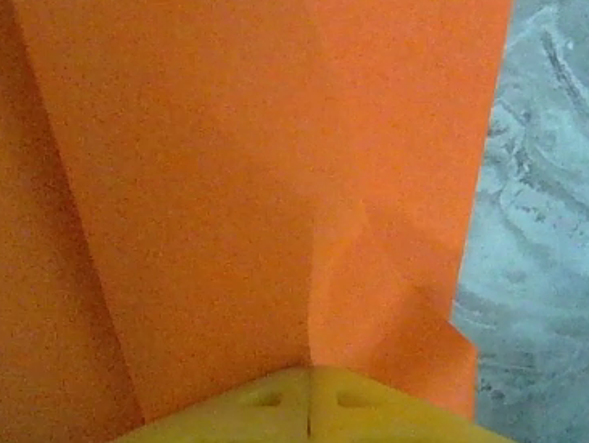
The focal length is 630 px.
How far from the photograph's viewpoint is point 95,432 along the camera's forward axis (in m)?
0.075

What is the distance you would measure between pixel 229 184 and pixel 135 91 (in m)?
0.015

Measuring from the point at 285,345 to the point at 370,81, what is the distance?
0.118 feet

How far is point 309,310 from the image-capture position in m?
0.084

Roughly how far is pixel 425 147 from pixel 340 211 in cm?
1.9

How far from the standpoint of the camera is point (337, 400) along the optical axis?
8.1cm

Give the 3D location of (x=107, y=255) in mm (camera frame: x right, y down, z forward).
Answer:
(-20, 3, 66)

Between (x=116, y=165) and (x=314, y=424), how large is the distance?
3.7cm

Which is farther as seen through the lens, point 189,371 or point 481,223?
point 481,223

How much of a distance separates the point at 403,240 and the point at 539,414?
0.261ft

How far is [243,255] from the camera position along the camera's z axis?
7.5cm

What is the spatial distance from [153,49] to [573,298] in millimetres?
115

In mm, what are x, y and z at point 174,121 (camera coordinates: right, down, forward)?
(-12, -10, 63)

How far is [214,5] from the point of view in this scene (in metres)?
0.061

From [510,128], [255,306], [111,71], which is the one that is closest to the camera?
[111,71]

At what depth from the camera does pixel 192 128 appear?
65 mm

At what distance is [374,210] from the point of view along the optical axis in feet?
0.292

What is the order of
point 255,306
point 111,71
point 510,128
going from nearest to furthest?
point 111,71, point 255,306, point 510,128

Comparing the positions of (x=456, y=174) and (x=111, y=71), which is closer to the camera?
(x=111, y=71)

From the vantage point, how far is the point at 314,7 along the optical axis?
0.072 meters

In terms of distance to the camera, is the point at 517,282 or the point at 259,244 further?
the point at 517,282

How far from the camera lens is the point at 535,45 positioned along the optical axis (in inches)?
4.01

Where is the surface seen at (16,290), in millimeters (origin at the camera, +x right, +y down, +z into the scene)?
(-28, 7, 64)
